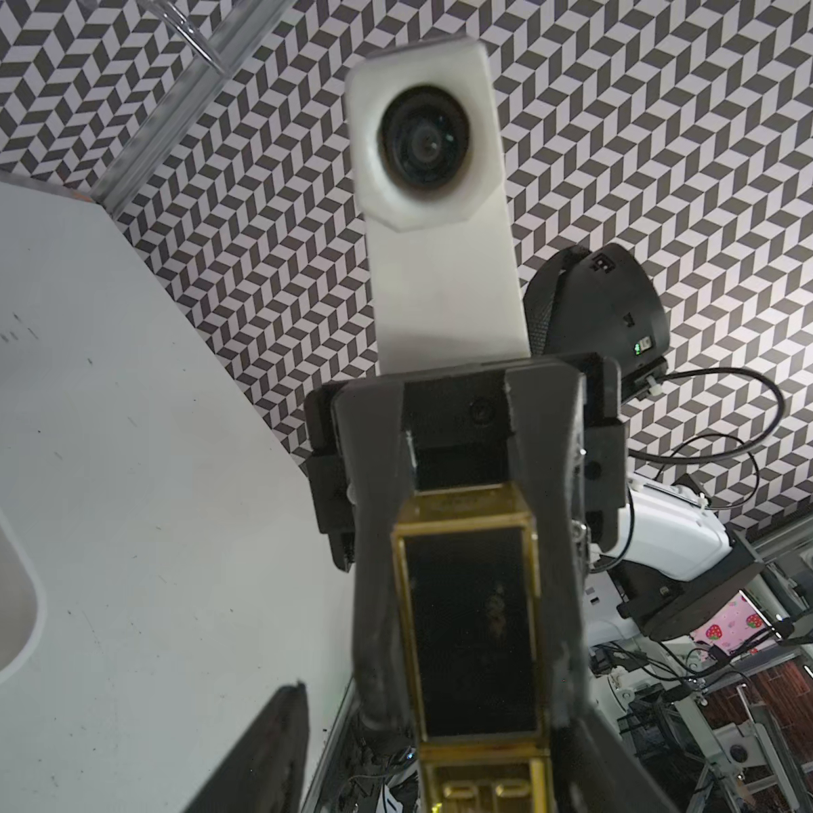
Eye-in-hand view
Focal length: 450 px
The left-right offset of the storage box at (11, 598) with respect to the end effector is 25.7cm to the left.
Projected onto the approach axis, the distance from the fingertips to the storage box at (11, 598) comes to 15.7cm.
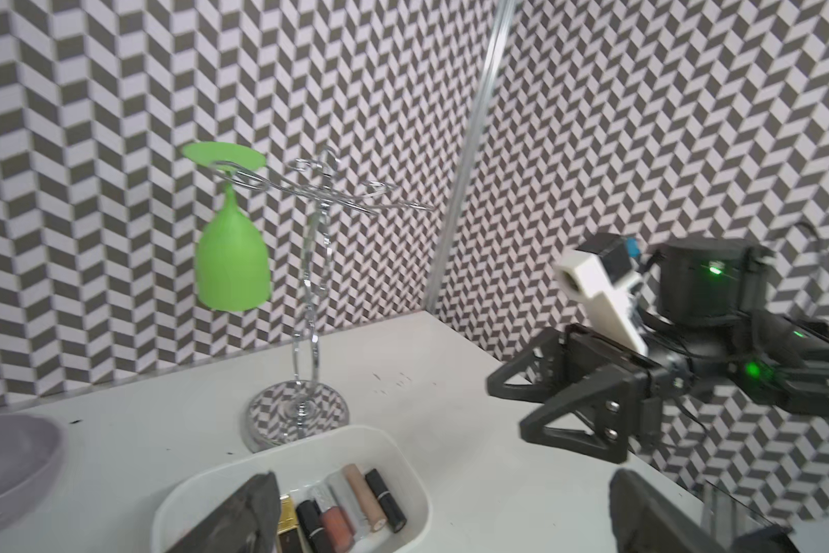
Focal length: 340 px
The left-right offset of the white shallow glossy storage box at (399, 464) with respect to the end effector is 3.5cm to the left.
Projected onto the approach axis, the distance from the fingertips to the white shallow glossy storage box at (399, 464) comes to 23.1cm.
